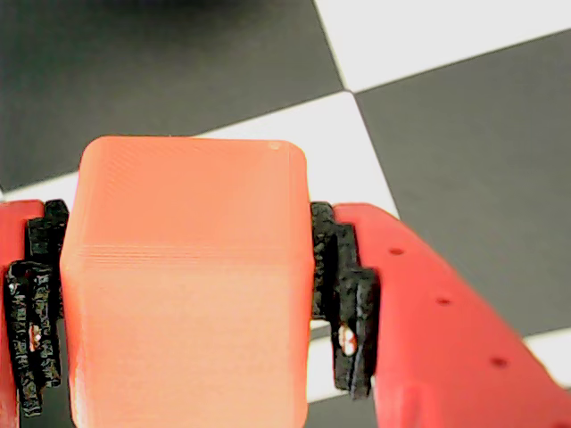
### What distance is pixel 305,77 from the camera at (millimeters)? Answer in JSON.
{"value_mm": 268}

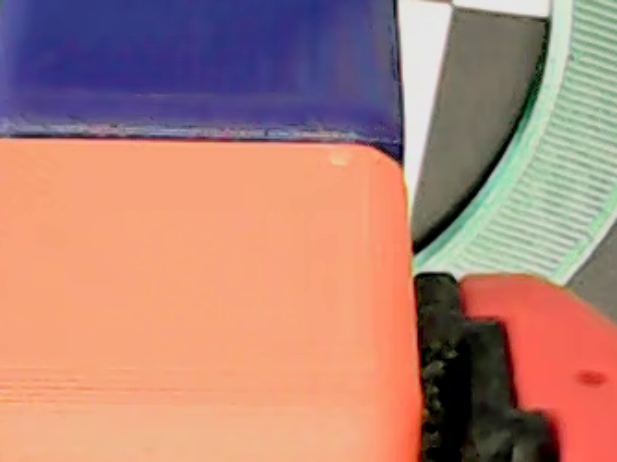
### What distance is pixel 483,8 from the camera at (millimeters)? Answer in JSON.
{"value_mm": 77}

